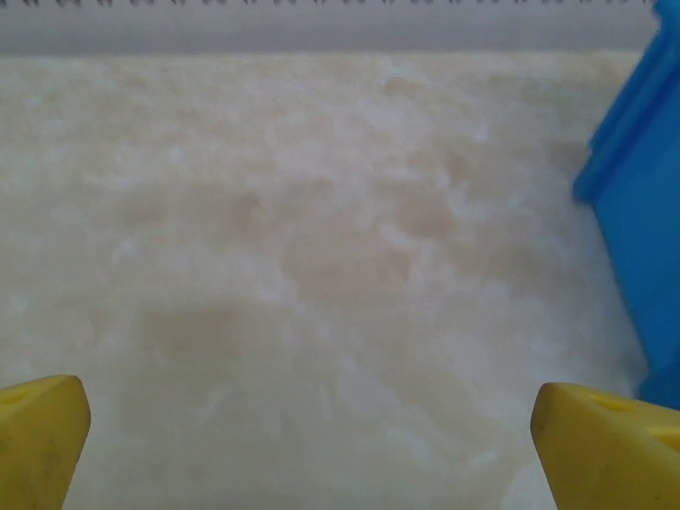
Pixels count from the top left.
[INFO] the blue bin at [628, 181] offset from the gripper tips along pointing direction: 17 centimeters
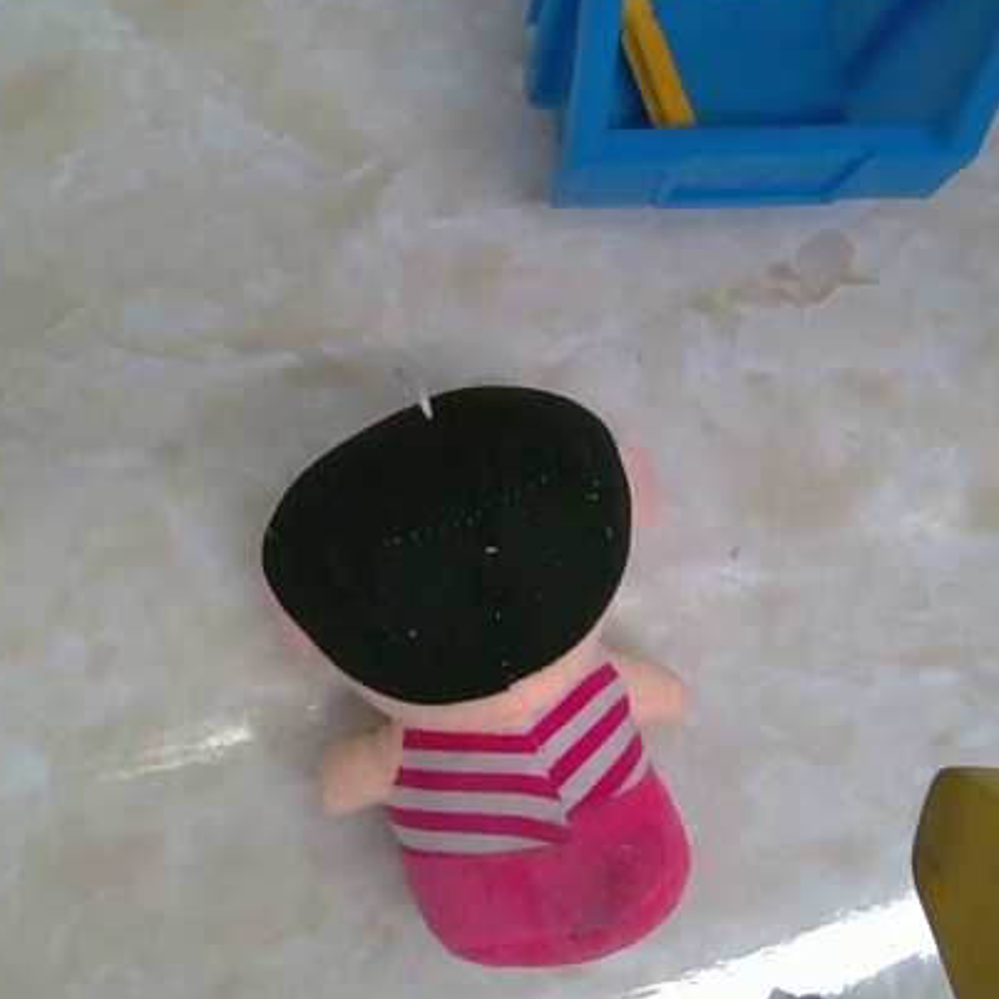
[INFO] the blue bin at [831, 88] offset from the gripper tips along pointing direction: 38 centimeters
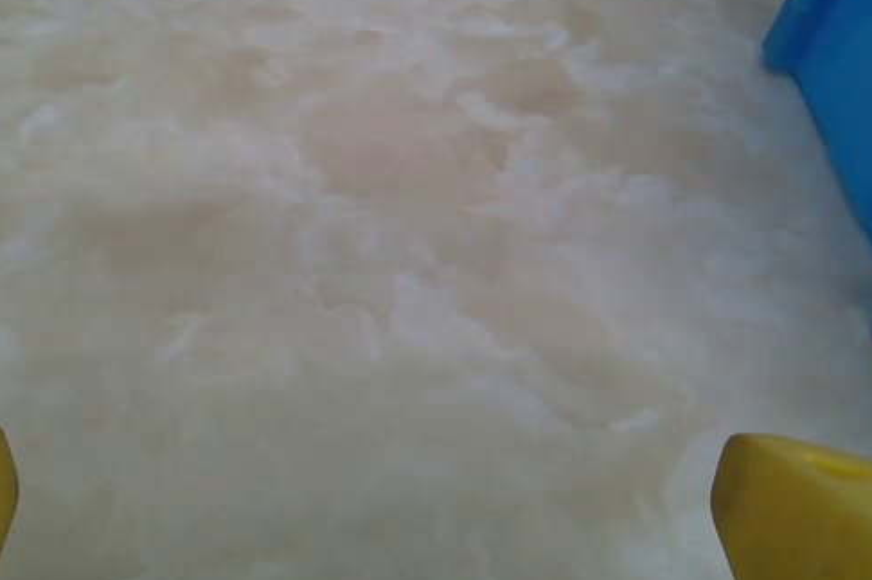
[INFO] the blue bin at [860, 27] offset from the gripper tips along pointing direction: 17 centimeters
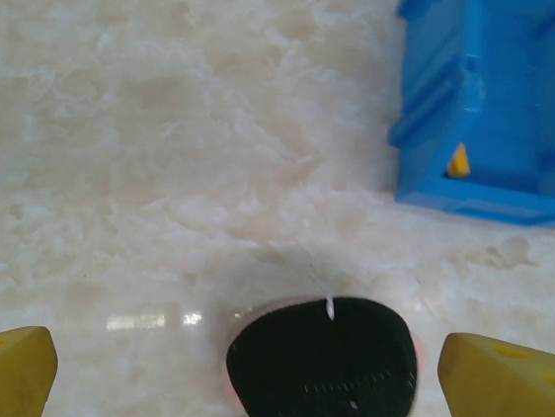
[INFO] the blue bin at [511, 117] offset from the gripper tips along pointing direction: 29 centimeters
